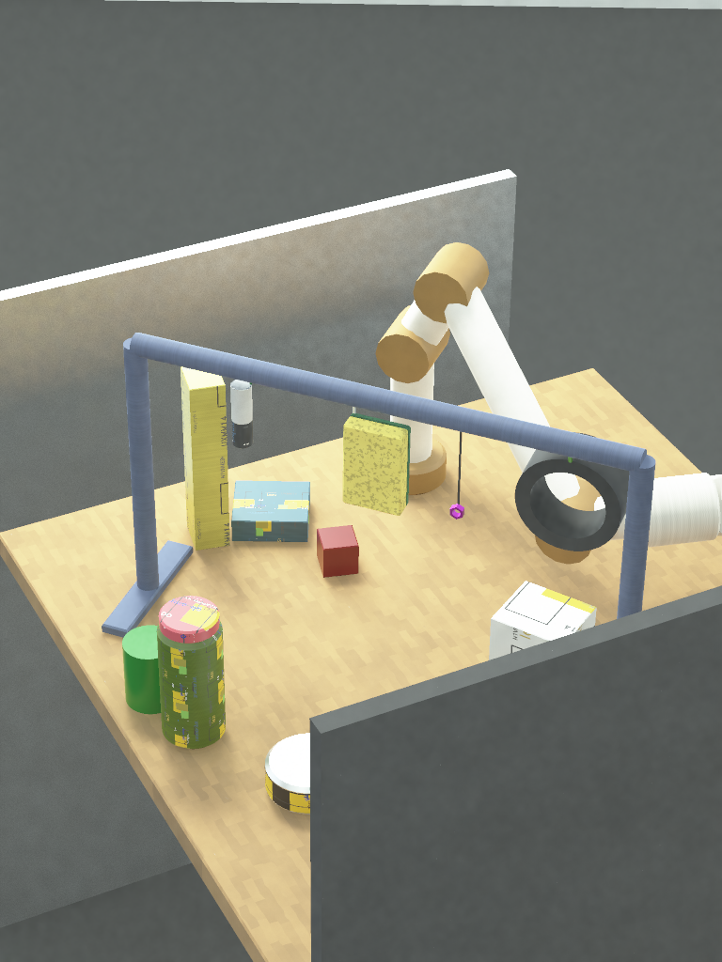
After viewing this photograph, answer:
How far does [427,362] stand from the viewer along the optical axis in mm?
2690

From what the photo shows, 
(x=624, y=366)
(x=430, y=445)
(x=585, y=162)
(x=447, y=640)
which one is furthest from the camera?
(x=585, y=162)

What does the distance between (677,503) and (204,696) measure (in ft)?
1.764

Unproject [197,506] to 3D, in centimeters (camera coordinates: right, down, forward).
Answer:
(-17.6, 2.8, 268.1)

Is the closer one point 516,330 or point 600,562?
point 600,562

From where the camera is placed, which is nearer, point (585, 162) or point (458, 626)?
point (458, 626)

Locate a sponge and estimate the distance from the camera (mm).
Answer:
(376, 463), 2406 mm

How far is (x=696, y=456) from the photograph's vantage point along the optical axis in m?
4.311

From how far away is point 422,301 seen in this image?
8.688ft

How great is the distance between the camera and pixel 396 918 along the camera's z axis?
6.755 ft

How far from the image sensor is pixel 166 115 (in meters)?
5.328

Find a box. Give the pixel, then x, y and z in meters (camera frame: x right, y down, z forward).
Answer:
(205, 458), at (-0.166, -0.024, 2.647)

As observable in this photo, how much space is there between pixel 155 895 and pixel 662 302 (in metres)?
1.792

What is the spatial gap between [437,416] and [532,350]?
7.348 feet

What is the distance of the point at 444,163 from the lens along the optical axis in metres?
5.160

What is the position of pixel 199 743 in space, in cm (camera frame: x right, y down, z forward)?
(-15.9, 25.8, 244.3)

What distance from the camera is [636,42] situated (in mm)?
5629

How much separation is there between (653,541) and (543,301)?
218.1 cm

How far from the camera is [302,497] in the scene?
274.9cm
